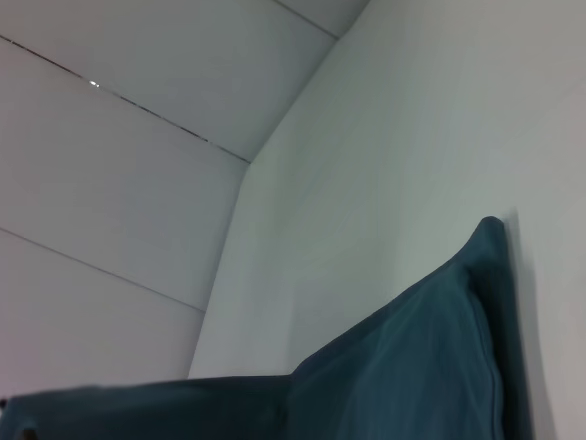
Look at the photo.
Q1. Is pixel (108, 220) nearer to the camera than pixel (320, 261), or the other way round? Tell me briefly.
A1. Of pixel (320, 261) and pixel (108, 220), the shallower in depth is pixel (320, 261).

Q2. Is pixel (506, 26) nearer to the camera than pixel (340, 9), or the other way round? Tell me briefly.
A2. Of pixel (340, 9) and pixel (506, 26), the shallower in depth is pixel (506, 26).

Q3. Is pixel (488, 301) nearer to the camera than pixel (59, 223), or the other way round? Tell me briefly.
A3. Of pixel (59, 223) and pixel (488, 301), the shallower in depth is pixel (488, 301).

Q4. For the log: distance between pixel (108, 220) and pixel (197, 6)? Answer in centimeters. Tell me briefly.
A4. Straight-line distance, pixel (108, 220) to pixel (197, 6): 41.9 cm.

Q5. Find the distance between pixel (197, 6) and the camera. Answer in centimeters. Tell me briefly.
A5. Pixel (197, 6) is at a depth of 109.3 cm.

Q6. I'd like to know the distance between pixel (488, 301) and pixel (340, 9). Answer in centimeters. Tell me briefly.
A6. A string stretched from pixel (488, 301) to pixel (340, 9) would measure 80.3 cm.

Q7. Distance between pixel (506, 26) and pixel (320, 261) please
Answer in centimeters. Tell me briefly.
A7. The segment joining pixel (506, 26) and pixel (320, 261) has a length of 30.3 cm.

